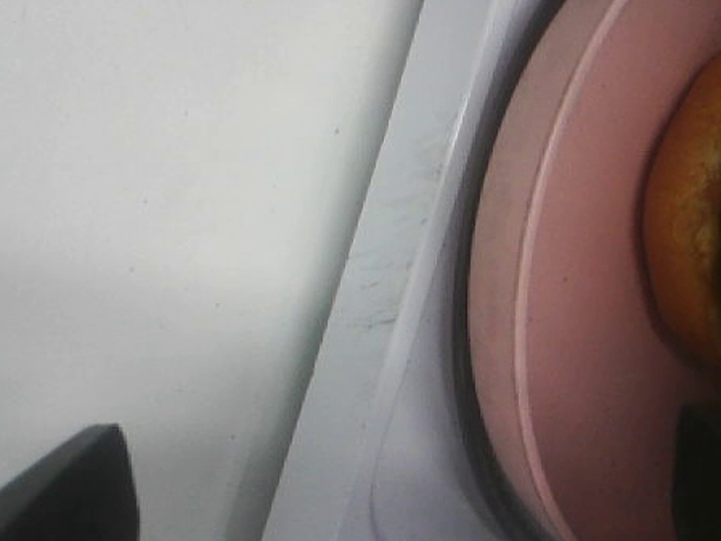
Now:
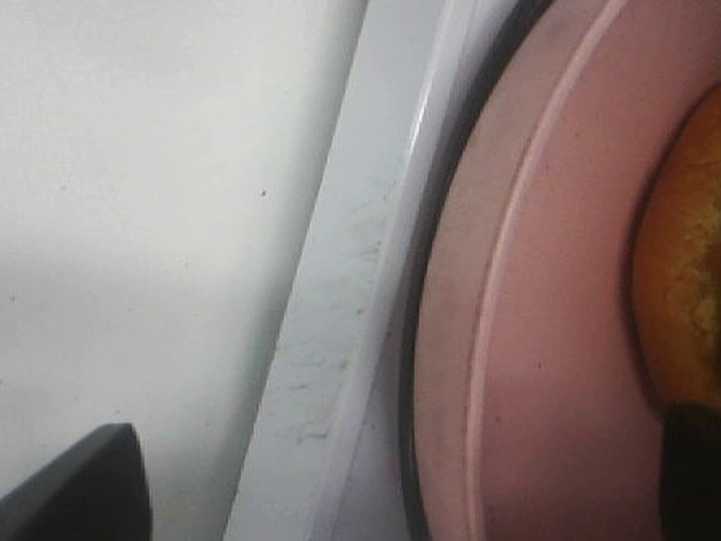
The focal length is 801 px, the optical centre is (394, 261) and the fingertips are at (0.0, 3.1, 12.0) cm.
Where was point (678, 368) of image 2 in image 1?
[679, 286]
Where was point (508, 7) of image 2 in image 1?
out of view
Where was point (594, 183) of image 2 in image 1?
[616, 128]
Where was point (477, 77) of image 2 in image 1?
[527, 29]
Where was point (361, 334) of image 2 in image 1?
[424, 239]
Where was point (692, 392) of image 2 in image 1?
[691, 309]
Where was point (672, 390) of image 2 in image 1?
[673, 313]
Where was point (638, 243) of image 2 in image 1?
[649, 184]
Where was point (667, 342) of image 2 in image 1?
[671, 263]
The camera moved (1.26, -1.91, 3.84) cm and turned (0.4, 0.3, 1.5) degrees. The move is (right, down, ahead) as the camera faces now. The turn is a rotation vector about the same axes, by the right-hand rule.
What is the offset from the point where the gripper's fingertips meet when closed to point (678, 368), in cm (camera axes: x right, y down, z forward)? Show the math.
Match in image 1: (679, 286)
Lens distortion: small
Without the rotation = (679, 286) rotated by (-0.4, -0.3, -1.5) degrees = (675, 284)
Shift in y = 284 - 368 = -84 px
Pixels from centre = 284 - 261 = 23 px
Depth = (focal length × move down - pixels from centre × move ahead) / shift = (801 × (-1.91) - 23 × 3.84) / (-84) = (-1529.91 - 88.32) / (-84) = -1618.23 / (-84) = 19.3 cm
Right of the camera = (x - centre x) × depth / focal length = (678 - 394) × 19.3 / 801 = 6.8 cm
Down from the camera = (y - centre y) × depth / focal length = (368 - 261) × 19.3 / 801 = 2.6 cm
From the fingertips = (right, down, depth) - fingertips = (6.8, 2.6, 19.3) - (0.0, 3.1, 12.0) = (6.8, -0.5, 7.3) cm
Would closing now pinch that exact spot? no
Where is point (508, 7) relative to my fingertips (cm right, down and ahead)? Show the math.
Match in image 1: out of view, so can't triangulate
Depth ≈ 17.0 cm
Right of the camera = (x - centre x) × depth / focal length = (508 - 394) × 17.0 / 801 = 2.4 cm
Down from the camera = (y - centre y) × depth / focal length = (7 - 261) × 17.0 / 801 = -5.4 cm
From the fingertips = (right, down, depth) - fingertips = (2.4, -5.4, 17.0) - (0.0, 3.1, 12.0) = (2.4, -8.5, 5.0) cm
Would closing now pinch that exact spot? no
